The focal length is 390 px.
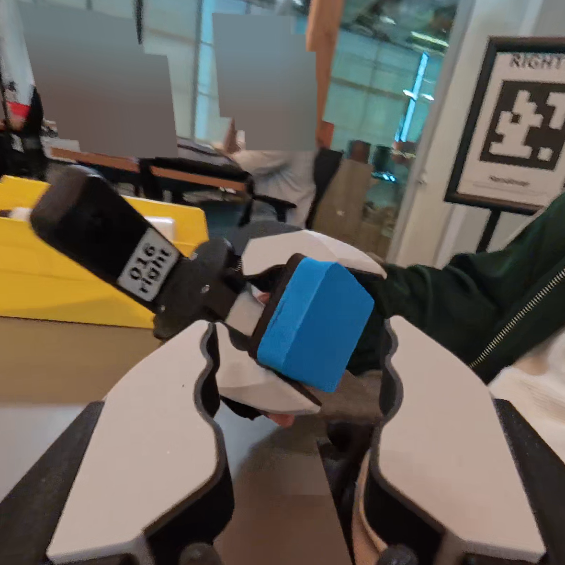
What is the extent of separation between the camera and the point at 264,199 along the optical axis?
81.85 inches

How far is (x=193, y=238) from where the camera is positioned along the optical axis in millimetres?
592

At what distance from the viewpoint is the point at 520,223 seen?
9.015ft

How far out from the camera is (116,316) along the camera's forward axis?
41.5 cm

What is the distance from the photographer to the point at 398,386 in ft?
0.296

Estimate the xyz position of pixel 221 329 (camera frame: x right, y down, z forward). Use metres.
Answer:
(-0.032, 0.027, 0.204)

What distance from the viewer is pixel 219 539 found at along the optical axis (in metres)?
0.196

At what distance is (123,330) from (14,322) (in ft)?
0.326

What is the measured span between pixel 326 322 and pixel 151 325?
31.1cm

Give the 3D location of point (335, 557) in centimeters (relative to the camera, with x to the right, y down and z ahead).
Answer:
(3.0, 15.7, 19.5)

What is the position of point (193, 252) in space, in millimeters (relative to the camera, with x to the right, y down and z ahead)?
(-59, -17, 267)

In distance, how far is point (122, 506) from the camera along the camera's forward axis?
6.3 centimetres

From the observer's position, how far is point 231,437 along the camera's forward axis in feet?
0.919

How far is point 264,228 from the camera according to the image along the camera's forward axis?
9.23 inches
